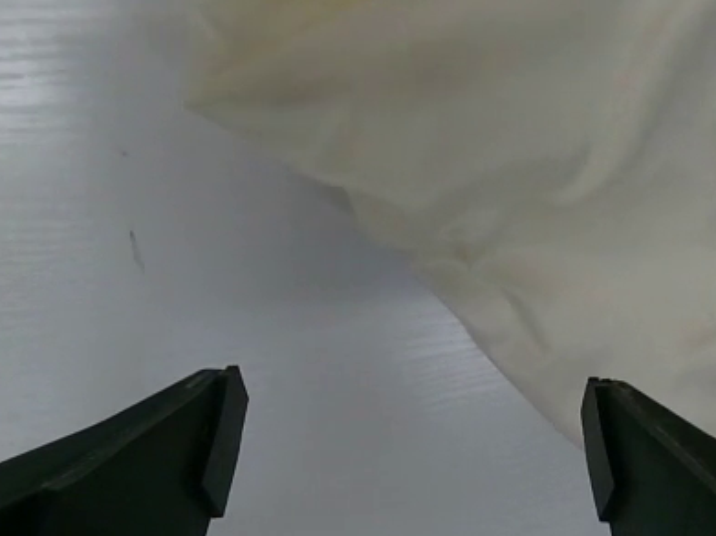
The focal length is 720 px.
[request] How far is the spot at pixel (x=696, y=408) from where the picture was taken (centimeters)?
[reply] 34 centimeters.
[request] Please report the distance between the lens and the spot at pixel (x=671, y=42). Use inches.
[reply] 11 inches.
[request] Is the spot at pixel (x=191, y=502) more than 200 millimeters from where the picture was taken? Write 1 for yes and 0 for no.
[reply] 0
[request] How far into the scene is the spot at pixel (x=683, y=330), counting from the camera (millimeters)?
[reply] 323 millimeters.
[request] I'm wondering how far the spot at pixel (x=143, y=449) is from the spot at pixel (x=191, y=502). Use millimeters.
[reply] 26 millimeters.
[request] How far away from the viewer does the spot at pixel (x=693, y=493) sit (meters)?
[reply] 0.09 meters.
